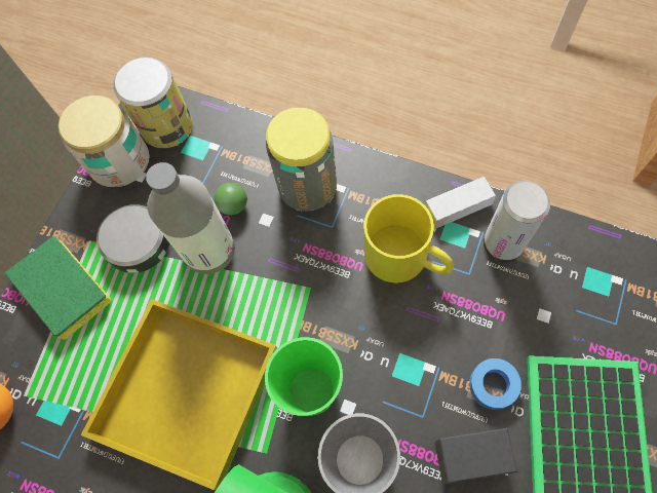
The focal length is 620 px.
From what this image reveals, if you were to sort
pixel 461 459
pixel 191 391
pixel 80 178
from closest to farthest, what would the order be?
1. pixel 461 459
2. pixel 191 391
3. pixel 80 178

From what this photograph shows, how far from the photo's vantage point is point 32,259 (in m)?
0.804

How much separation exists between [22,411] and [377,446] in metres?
0.425

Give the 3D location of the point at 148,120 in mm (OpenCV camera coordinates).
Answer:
(-233, -163, 814)

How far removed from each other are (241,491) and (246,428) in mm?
195

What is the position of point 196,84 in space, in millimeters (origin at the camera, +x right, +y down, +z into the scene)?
(-409, -504, 1948)

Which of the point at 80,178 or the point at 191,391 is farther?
the point at 80,178

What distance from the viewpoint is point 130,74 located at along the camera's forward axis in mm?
798

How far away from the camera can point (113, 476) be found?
0.723 m

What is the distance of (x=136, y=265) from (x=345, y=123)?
1185 mm

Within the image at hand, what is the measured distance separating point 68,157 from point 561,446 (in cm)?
110.5

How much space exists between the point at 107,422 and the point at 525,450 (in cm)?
49.0

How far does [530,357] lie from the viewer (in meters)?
0.730

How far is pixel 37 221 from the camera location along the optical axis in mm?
1297

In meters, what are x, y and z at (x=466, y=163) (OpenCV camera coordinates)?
(0.406, -0.243, 1.792)

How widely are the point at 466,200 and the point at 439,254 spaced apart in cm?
11.6

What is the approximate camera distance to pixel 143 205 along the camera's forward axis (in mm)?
815

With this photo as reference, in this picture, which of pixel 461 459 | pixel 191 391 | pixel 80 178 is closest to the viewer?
pixel 461 459

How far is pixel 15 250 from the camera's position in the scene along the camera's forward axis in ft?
4.148

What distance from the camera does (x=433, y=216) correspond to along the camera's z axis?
0.794m

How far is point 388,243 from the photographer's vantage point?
31.70 inches

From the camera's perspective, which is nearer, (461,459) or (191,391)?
(461,459)
